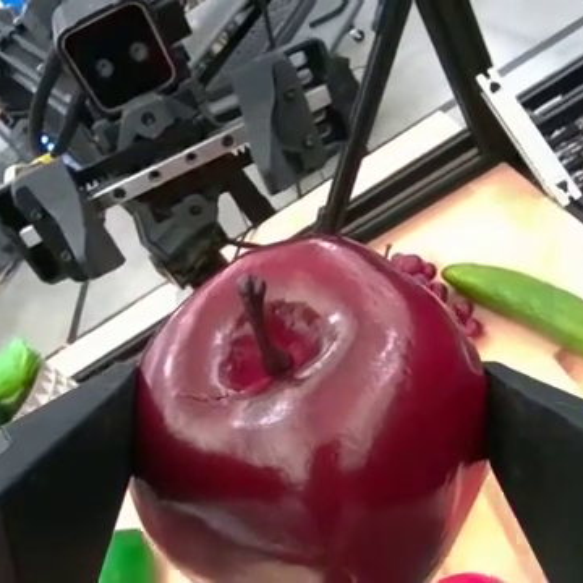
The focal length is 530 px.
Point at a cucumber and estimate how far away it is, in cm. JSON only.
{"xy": [528, 300], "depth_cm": 40.5}
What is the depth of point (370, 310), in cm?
9.2
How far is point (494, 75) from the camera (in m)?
0.512
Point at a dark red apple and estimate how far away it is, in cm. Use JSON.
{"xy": [313, 386], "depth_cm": 8.5}
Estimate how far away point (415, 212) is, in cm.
59.9
